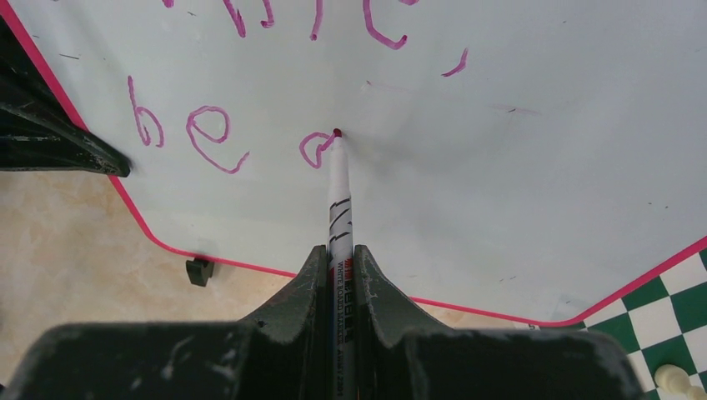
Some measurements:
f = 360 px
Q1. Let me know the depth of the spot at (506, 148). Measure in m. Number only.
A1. 0.165

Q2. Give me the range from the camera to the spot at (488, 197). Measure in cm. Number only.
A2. 19.2

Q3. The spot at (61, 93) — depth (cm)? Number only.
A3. 18.2

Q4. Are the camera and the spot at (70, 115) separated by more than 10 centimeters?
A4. yes

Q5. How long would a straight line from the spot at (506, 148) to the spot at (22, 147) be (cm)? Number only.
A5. 26.2

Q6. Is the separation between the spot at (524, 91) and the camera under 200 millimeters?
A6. yes

